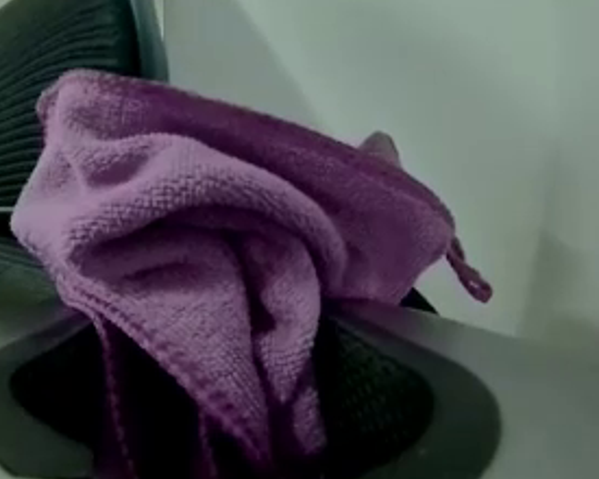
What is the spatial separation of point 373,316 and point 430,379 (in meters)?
0.025

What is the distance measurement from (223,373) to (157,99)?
0.061 metres

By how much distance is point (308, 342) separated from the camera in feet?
0.261

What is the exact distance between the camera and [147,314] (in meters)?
0.066

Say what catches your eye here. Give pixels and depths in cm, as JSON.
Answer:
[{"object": "purple cloth", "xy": [214, 244], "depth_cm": 7.1}]

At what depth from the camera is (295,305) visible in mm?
77

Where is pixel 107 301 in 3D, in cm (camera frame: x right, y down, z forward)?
(-4.0, 1.5, 6.5)

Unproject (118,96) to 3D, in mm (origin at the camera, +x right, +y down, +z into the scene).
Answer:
(-39, -30, 60)

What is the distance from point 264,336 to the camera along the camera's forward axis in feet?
0.260

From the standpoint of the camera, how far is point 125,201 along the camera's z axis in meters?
0.060

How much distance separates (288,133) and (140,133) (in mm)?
33

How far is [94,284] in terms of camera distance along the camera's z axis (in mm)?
64

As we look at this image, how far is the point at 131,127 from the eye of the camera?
63 millimetres

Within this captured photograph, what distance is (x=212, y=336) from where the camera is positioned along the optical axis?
0.227 feet
